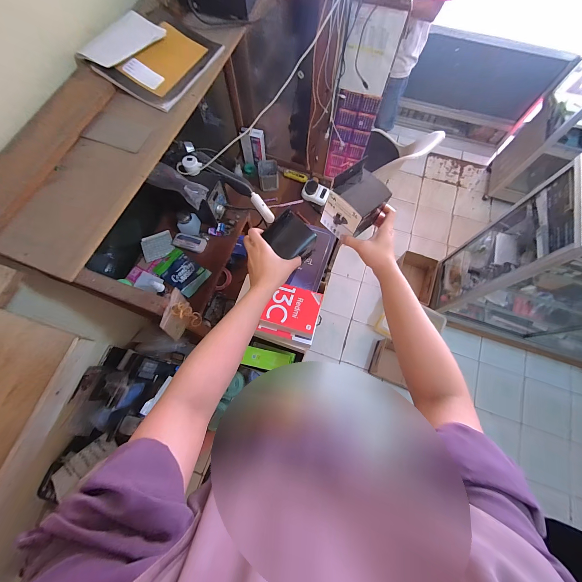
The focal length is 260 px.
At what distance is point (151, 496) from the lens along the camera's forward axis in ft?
0.69

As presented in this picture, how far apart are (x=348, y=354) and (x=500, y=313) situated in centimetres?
108.2

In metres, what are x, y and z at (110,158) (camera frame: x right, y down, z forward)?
(-0.326, -0.239, 0.474)

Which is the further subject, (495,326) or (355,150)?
(495,326)

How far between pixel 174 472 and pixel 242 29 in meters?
0.84

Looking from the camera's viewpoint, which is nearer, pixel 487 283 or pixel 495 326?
pixel 487 283

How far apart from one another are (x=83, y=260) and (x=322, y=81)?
2.901 feet

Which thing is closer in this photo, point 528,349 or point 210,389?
point 210,389

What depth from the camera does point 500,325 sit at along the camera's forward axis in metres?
1.93

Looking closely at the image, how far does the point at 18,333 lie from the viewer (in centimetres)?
38.9

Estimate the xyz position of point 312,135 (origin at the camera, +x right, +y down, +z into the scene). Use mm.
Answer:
(89, -631, 1067)

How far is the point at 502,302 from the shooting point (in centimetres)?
161.0

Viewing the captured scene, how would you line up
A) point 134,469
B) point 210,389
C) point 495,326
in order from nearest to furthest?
point 134,469 → point 210,389 → point 495,326

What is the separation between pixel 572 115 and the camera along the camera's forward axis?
1850 mm

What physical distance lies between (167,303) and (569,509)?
273.1 centimetres

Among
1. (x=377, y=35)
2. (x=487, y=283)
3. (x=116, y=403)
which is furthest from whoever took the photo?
(x=487, y=283)

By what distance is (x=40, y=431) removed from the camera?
0.36m

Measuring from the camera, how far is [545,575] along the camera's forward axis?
0.18 metres

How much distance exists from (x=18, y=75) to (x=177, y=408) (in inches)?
28.52

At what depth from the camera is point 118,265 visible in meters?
0.83

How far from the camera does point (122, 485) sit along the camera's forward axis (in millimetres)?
205

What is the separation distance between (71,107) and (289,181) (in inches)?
37.14

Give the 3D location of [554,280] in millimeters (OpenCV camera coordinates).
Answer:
(1347, -53, 1343)
